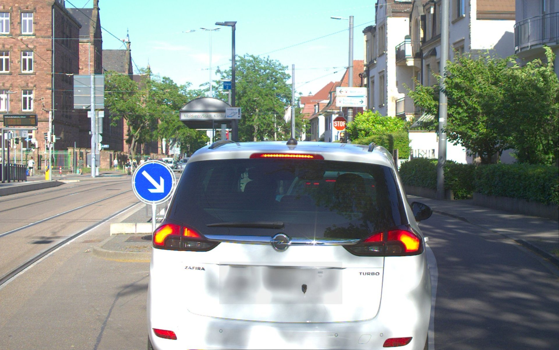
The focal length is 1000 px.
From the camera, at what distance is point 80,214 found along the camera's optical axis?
26.4 meters

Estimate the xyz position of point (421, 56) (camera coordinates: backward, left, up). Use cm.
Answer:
(-6364, -919, 729)

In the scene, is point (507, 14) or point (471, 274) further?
point (507, 14)

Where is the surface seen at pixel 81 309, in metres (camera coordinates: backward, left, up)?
(-9.90, 1.95, -1.36)

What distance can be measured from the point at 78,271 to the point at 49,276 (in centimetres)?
61

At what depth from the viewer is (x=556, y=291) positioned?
12132 millimetres

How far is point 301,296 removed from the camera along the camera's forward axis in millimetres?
5825

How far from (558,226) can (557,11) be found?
16.5 meters

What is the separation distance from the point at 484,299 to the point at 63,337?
5060 millimetres

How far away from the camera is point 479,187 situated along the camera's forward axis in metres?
34.0

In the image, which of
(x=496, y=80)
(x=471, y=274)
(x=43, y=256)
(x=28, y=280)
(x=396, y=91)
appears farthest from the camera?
(x=396, y=91)

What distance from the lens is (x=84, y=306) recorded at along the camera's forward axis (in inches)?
403

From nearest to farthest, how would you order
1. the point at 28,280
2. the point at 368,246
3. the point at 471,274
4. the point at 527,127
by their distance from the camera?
the point at 368,246 < the point at 28,280 < the point at 471,274 < the point at 527,127

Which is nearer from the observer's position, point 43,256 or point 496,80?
point 43,256

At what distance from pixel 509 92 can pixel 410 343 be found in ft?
83.4

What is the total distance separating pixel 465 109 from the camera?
34686 millimetres

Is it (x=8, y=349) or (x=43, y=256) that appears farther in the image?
(x=43, y=256)

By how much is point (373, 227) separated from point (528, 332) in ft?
13.2

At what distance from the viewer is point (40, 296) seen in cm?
1104

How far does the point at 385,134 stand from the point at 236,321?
44666 mm

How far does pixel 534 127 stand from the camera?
28.2 m

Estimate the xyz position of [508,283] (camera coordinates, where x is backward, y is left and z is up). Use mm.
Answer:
(-12859, -2977, -1426)

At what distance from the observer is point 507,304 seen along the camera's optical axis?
10.9m
